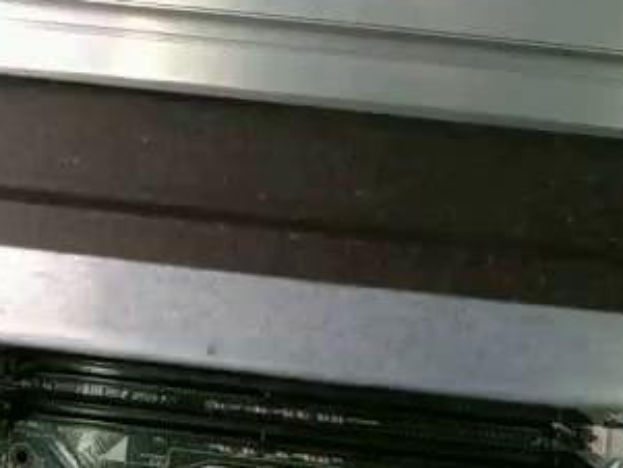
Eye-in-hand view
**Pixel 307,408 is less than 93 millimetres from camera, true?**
no

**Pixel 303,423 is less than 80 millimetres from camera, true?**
no

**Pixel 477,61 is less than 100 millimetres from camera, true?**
no

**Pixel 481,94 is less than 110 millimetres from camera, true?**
no

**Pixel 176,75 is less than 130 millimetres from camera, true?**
no

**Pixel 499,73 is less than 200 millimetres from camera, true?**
no

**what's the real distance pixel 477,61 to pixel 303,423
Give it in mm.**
approx. 117 millimetres

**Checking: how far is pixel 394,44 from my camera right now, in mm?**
approx. 243 millimetres

